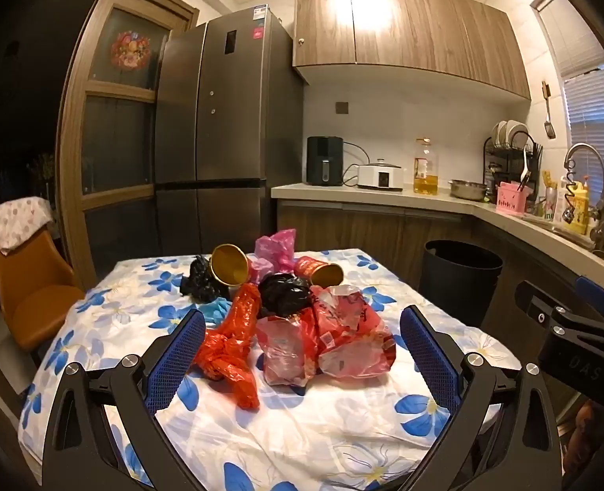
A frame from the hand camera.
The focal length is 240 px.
Looking at this photo, what's the depth of pixel (158,357)?
A. 22.9cm
B. 6.9cm
C. 12.6cm
D. 3.8cm
-> B. 6.9cm
distance camera pixel (295,76)
A. 415.1cm
B. 759.8cm
C. 123.9cm
D. 226.8cm
-> C. 123.9cm
Distance of pixel (237,242) from the lens?
A. 159.3cm
B. 113.0cm
-> B. 113.0cm
Is it pixel (232,274) or pixel (290,250) that's farther from the camera?
A. pixel (232,274)
B. pixel (290,250)
-> B. pixel (290,250)
At what distance from the camera does pixel (131,159) appear?
A. 64.5cm
B. 108.4cm
-> B. 108.4cm
Estimate the distance between the camera and pixel (315,267).
A. 92.1cm
B. 43.7cm
-> B. 43.7cm
